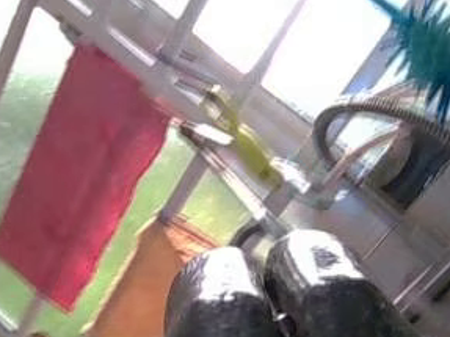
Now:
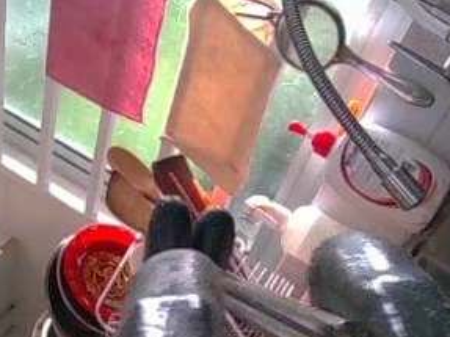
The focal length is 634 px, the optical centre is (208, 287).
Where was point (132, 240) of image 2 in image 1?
out of view
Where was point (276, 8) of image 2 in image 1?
hidden
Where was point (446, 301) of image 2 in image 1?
on the gripper
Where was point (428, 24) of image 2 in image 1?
hidden
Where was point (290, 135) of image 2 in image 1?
out of view
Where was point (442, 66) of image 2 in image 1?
out of view
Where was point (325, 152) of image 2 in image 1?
out of view
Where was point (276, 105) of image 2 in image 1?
hidden
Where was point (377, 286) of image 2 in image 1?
on the gripper
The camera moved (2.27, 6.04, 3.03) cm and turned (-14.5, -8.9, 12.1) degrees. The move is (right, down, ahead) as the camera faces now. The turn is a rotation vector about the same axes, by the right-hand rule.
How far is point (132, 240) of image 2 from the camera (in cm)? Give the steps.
Same point in image 1: out of view, so can't triangulate
Depth ≈ 86.4 cm
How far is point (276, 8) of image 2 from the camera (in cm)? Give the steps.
Same point in image 1: hidden, so can't triangulate
Depth ≈ 71.5 cm
